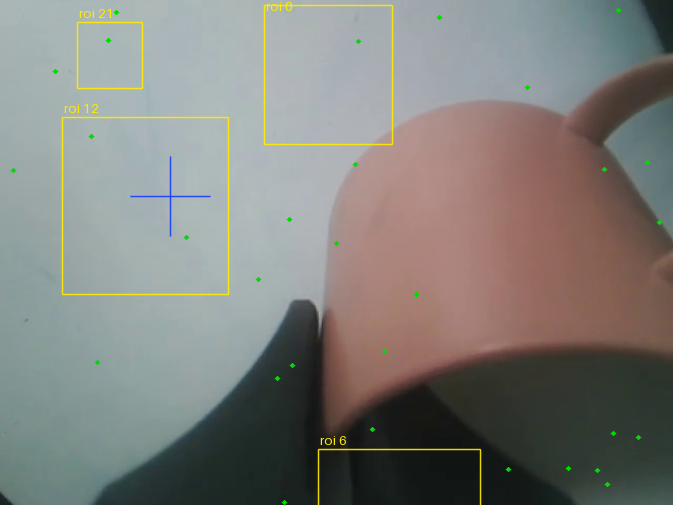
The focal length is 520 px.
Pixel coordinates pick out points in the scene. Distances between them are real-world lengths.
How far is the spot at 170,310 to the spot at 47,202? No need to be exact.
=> About 6 cm
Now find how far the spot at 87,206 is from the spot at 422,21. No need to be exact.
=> About 14 cm
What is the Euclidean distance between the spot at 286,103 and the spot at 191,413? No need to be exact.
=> About 13 cm
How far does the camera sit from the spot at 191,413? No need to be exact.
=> About 22 cm
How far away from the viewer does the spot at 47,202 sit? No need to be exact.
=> About 19 cm
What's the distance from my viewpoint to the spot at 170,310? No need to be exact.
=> About 21 cm
